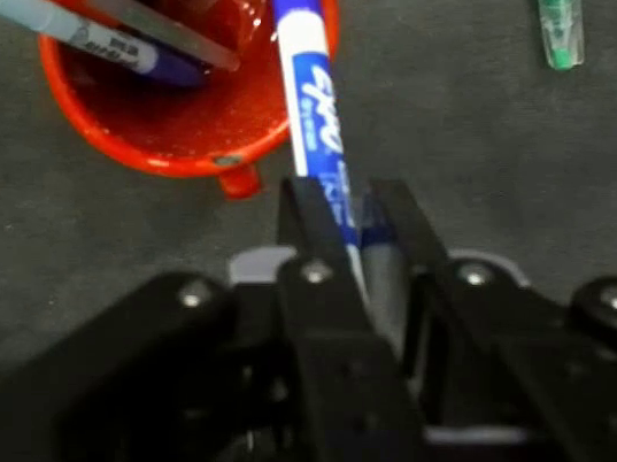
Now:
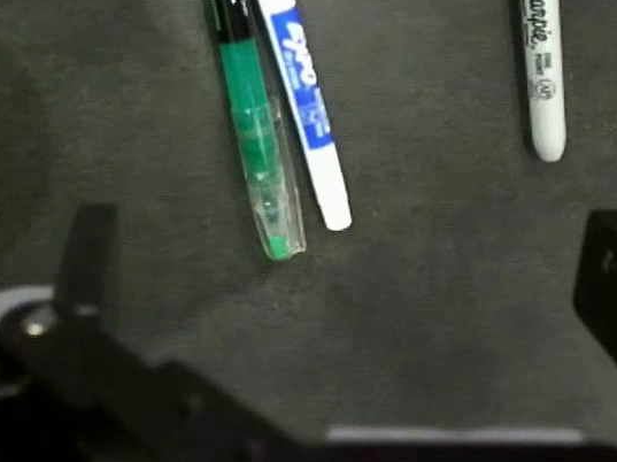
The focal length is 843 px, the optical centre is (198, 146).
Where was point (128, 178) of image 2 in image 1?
[443, 5]
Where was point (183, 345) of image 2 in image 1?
[479, 147]
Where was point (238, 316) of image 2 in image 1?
[526, 120]
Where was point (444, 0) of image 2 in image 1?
out of view
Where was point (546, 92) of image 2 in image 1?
out of view
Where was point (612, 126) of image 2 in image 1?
out of view
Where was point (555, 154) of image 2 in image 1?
out of view
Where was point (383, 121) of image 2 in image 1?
out of view
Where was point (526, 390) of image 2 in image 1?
out of view
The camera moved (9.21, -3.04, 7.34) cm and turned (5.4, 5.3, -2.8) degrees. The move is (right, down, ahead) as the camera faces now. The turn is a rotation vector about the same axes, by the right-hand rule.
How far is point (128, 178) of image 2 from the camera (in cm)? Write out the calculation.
In image 1: (443, 5)
Lens distortion: small
Without the rotation = (443, 5) rotated by (-5.4, -5.3, 2.8) degrees = (363, 98)
Shift in x = 363 − 128 = 235 px
Pixels from centre = 363 − 198 = 165 px
Depth = (focal length × move right − pixels from centre × move ahead) ÷ shift = (843 × 9.21 − 165 × 7.34) ÷ 235 = (7764.03 − 1211.1) ÷ 235 = 6552.93 ÷ 235 = 27.9 cm
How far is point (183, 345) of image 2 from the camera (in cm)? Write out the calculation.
In image 1: (479, 147)
Lens distortion: small
Without the rotation = (479, 147) rotated by (-5.4, -5.3, 2.8) degrees = (394, 237)
Shift in x = 394 − 183 = 211 px
Pixels from centre = 394 − 198 = 196 px
Depth = (focal length × move right − pixels from centre × move ahead) ÷ shift = (843 × 9.21 − 196 × 7.34) ÷ 211 = (7764.03 − 1438.64) ÷ 211 = 6325.39 ÷ 211 = 30.0 cm
